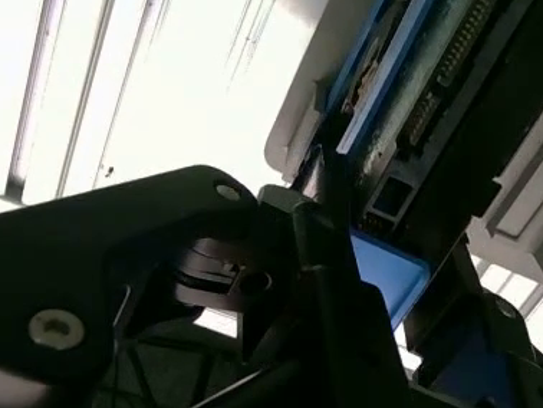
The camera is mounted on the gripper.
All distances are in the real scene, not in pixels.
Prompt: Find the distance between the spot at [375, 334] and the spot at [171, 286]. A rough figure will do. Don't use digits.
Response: forty-one millimetres

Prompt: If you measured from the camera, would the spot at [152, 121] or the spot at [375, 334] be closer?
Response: the spot at [375, 334]

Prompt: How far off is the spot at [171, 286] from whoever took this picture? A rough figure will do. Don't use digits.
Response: one hundred eight millimetres

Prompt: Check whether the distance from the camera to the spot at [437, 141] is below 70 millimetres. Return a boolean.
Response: false

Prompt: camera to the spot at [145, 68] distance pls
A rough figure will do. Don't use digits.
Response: two hundred seventy-five millimetres

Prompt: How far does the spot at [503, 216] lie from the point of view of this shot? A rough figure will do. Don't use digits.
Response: two hundred seventy millimetres

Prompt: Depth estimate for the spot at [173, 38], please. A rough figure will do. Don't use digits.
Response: two hundred sixty-seven millimetres

